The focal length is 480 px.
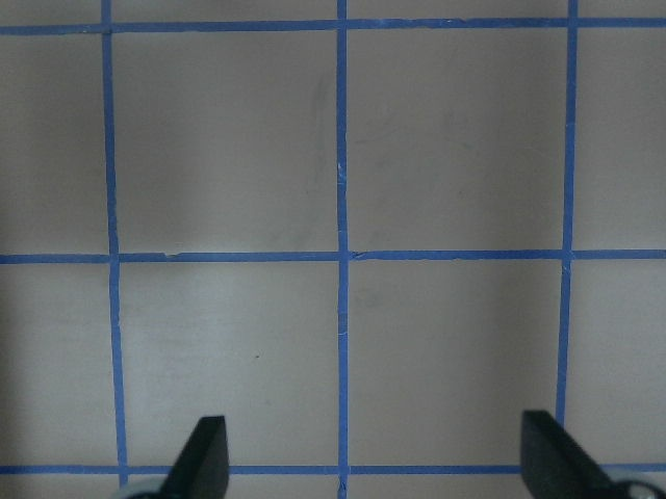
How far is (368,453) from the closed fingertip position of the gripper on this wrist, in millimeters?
402

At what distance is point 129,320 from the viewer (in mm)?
515

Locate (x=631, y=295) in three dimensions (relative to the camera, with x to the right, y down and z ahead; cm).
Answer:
(30.9, 5.3, 50.8)

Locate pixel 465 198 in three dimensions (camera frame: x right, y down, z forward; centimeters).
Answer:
(13.2, -5.0, 50.1)

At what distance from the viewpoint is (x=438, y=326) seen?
20.18 inches

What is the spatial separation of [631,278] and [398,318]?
25.0 cm

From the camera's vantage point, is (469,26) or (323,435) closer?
(469,26)

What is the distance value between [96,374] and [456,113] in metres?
0.47

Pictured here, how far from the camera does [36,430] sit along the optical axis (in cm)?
52.5

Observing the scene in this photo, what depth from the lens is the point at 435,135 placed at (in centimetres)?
49.6

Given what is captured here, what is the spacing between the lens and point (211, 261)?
50.9 centimetres

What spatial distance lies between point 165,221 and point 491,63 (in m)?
0.37

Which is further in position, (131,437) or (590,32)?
(131,437)

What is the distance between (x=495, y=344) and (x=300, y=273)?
222mm

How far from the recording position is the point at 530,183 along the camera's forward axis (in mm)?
499

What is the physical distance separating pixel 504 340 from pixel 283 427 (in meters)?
0.26

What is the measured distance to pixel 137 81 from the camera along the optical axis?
0.49m

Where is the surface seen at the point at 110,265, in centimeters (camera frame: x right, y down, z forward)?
(-24.2, 2.1, 51.0)

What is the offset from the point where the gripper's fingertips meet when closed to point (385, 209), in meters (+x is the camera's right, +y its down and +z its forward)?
(0.037, -0.099, 0.343)

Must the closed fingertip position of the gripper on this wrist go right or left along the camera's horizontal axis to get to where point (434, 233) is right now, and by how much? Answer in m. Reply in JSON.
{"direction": "right", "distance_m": 0.089}

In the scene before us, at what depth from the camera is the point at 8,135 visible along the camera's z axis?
1.636ft

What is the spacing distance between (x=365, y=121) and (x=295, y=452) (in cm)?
36.4

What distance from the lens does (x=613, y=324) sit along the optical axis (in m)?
0.51

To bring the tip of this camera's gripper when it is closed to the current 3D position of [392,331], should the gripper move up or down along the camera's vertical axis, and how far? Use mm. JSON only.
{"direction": "down", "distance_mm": 31}

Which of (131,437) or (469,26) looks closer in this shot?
(469,26)
